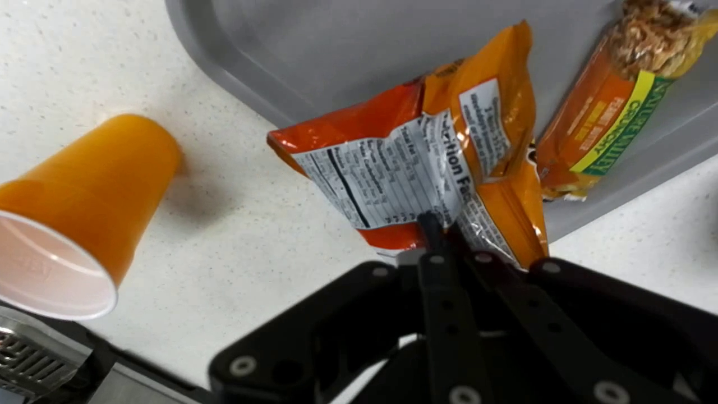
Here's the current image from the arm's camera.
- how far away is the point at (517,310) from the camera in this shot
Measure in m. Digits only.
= 0.093
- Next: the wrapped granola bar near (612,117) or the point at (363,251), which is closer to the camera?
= wrapped granola bar near (612,117)
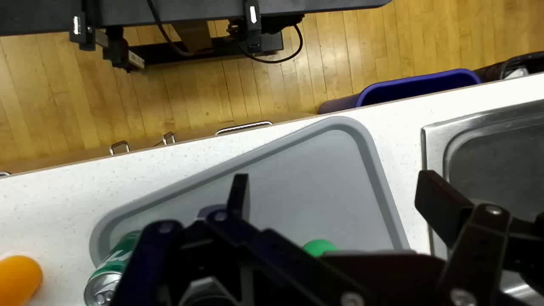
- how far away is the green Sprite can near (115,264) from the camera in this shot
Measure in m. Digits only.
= 0.333
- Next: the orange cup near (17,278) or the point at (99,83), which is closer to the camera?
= orange cup near (17,278)
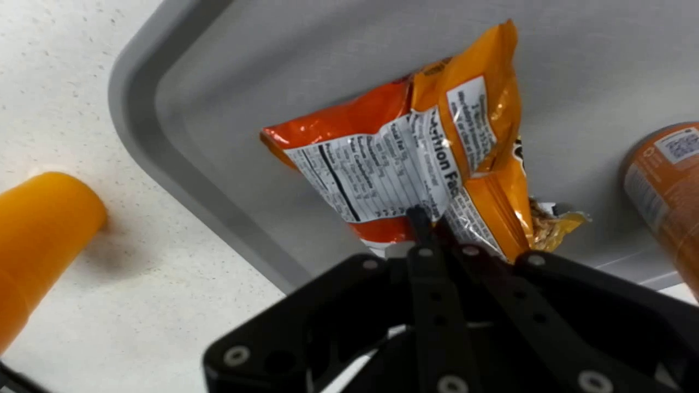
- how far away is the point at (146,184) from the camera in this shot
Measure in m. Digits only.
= 0.288
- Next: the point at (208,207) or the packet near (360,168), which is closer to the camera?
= packet near (360,168)
